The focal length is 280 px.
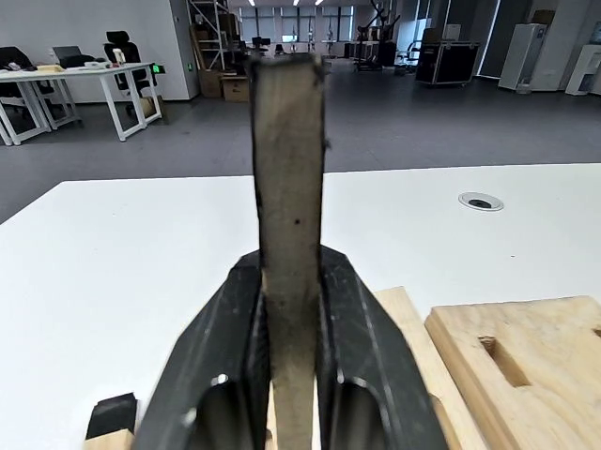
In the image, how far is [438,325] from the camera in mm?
227

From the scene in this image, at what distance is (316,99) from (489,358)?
21.4 centimetres

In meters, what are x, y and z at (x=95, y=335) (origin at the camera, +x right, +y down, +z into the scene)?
(-0.187, 0.088, 0.262)

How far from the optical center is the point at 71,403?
21.2 centimetres

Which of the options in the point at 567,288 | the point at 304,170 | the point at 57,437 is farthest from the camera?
the point at 567,288

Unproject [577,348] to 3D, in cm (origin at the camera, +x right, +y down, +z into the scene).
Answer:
(18.3, 7.2, 18.6)

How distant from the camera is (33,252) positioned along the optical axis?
36.4 centimetres

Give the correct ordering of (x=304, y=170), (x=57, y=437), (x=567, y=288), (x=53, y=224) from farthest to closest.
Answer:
(x=53, y=224)
(x=567, y=288)
(x=57, y=437)
(x=304, y=170)

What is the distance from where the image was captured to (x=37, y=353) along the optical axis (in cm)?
24.6

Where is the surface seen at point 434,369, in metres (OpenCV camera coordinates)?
(0.093, 0.090, 0.197)

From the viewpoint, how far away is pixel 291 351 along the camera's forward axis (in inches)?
2.92

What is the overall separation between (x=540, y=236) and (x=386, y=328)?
0.417m

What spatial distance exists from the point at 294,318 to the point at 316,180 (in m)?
0.034

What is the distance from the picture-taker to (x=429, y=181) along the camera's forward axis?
19.55 inches

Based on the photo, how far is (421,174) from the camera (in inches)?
20.43

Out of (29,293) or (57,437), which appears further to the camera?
(29,293)

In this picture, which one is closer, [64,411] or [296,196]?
[296,196]

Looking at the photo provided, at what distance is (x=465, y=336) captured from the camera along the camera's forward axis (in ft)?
0.687

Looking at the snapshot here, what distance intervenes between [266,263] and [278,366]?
1.20 inches

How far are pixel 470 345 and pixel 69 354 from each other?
1.061 ft

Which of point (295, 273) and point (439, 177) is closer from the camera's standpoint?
point (295, 273)

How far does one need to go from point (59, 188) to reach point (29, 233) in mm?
147

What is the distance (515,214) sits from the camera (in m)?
0.406
